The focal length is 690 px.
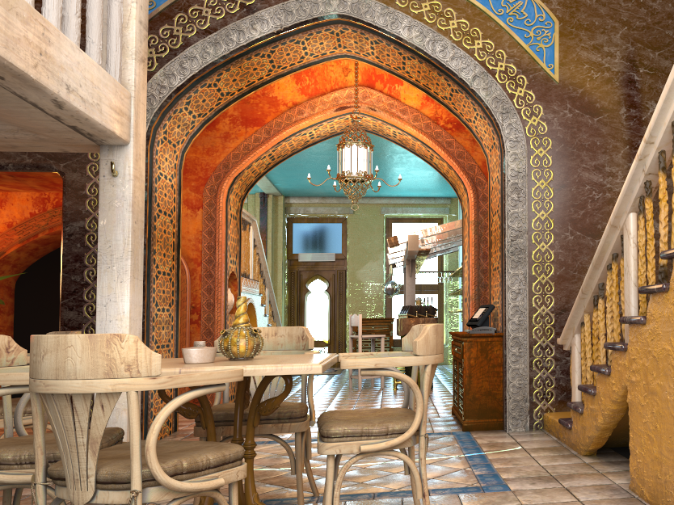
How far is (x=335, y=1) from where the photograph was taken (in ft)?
24.5

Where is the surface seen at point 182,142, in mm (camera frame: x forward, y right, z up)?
(8450, -1687, 1221)

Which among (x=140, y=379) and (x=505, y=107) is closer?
(x=140, y=379)

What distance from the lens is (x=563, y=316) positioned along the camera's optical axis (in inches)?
278

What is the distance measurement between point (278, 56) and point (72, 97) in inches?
154

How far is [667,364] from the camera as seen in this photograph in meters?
3.68

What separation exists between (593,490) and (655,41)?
5277 mm

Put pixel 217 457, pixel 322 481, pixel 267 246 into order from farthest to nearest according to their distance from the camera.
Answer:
1. pixel 267 246
2. pixel 322 481
3. pixel 217 457

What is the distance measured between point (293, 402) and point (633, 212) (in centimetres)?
265

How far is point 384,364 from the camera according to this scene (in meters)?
3.52

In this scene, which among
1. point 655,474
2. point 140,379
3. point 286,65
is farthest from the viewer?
point 286,65

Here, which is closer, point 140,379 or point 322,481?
point 140,379

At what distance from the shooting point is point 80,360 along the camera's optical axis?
2771 millimetres

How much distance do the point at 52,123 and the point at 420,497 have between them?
3.26m

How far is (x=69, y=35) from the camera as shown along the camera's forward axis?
15.1 feet

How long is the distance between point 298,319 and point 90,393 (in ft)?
51.6

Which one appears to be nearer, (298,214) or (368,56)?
(368,56)

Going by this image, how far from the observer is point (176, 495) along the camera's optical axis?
112 inches

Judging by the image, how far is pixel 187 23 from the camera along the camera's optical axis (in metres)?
7.67

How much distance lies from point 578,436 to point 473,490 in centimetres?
148

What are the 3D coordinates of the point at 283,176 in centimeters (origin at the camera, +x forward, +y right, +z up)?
(1605, -114, 167)

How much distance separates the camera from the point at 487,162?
834 cm

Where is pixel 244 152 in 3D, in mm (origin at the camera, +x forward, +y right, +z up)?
(10769, -1309, 1452)
